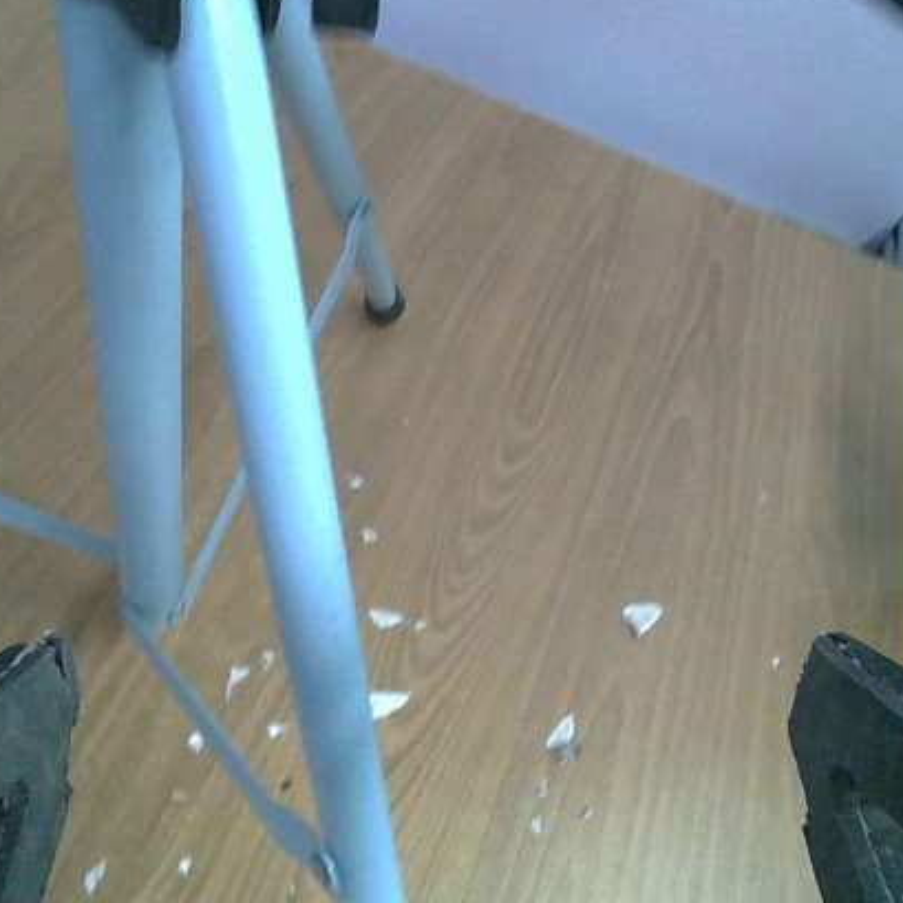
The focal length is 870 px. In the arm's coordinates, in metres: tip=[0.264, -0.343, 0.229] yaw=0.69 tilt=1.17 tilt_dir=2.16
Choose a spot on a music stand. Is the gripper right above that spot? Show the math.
Music stand: at (250, 352)
Where the gripper would land: (340, 850)
Offset right in the image ~ -0.024 m
Offset up in the image ~ 0.045 m
Image right, in the arm's axes = (cos(yaw), sin(yaw)) = (cos(0.69), sin(0.69)) = (0.771, 0.637)
Image up, in the arm's axes = (-sin(yaw), cos(yaw)) = (-0.637, 0.771)
Move = offset right * image right + offset up * image up = -0.024 * (0.771, 0.637) + 0.045 * (-0.637, 0.771) = (-0.047, 0.019) m
New position = tip + move = (0.264, -0.343) + (-0.047, 0.019) = (0.217, -0.324) m
Length of the move = sqrt((-0.047)**2 + 0.019**2) = 0.051 m
Lined up (within 0.02 m)? 0.051 >= 0.02, so no
